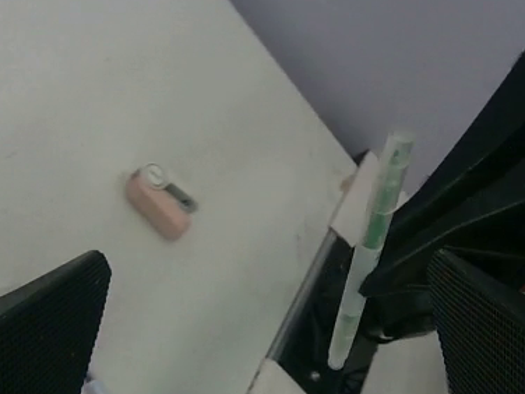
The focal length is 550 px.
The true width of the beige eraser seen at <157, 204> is 3 cm.
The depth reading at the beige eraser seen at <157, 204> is 46 cm.
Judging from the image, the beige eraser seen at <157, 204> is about 6 cm long.
